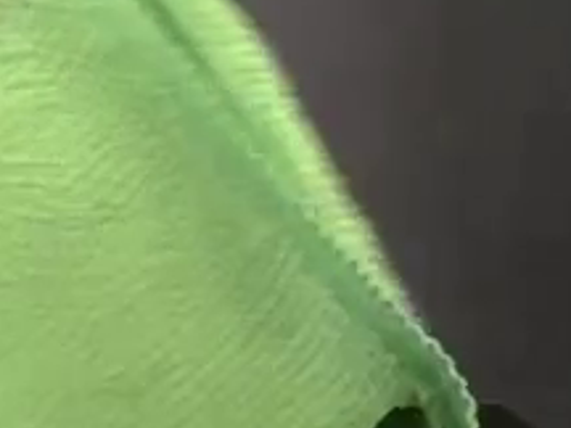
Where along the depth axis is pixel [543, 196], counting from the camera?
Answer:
Approximately 16.4 centimetres.
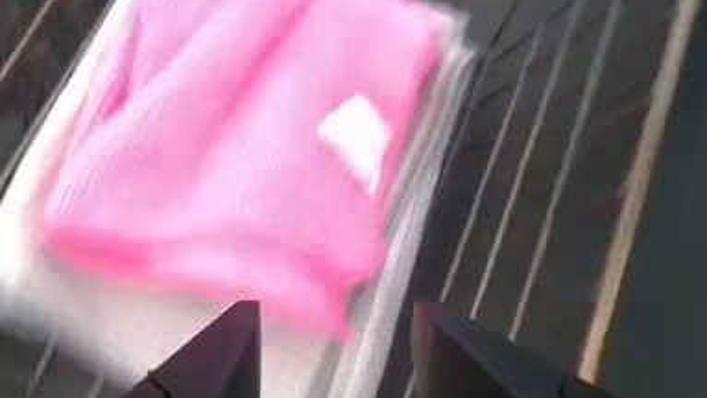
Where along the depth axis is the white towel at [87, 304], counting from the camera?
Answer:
Approximately 23.0 centimetres.
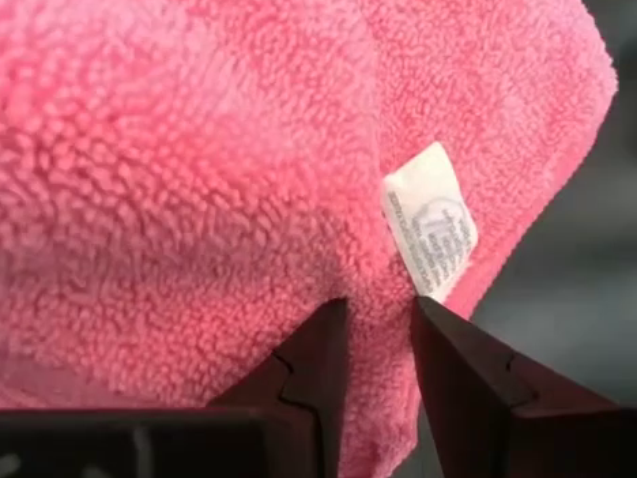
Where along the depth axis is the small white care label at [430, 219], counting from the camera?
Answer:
Approximately 11.0 centimetres.
